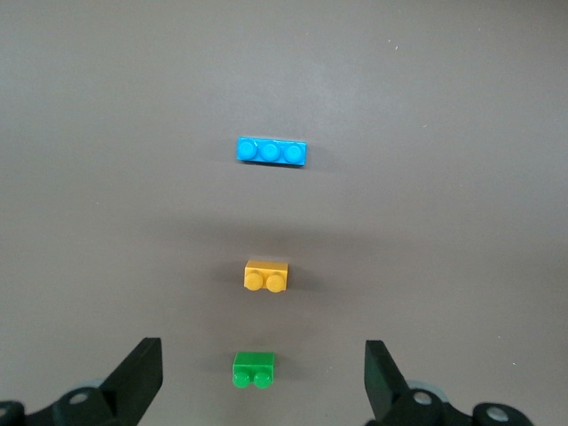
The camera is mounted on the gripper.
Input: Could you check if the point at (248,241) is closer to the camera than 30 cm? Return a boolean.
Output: false
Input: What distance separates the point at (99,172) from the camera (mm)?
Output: 520 mm
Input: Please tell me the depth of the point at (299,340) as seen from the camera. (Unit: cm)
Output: 56.3 cm
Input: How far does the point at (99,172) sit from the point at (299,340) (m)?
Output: 0.410 m
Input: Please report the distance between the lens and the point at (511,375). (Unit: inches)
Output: 22.3 in
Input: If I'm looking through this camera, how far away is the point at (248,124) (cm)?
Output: 50.3 cm
